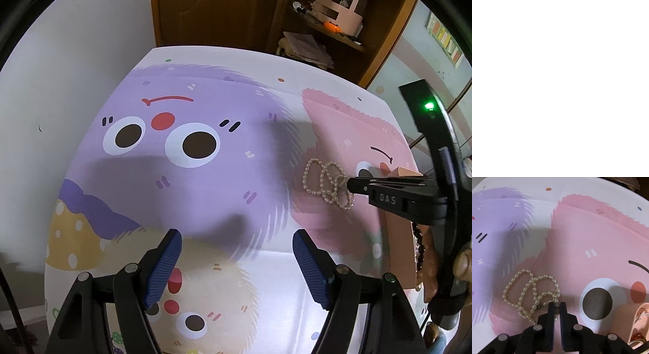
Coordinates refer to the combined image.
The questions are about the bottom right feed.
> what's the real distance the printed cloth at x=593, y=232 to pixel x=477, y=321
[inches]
Around 8.9 inches.
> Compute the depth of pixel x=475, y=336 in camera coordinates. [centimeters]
Around 11.0 centimeters.
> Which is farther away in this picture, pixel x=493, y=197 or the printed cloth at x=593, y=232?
Pixel x=493, y=197.
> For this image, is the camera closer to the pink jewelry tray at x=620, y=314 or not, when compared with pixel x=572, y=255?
Yes.
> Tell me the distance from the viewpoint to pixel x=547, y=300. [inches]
Around 5.2 inches.
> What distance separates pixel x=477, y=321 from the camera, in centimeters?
Around 11.8 centimeters.
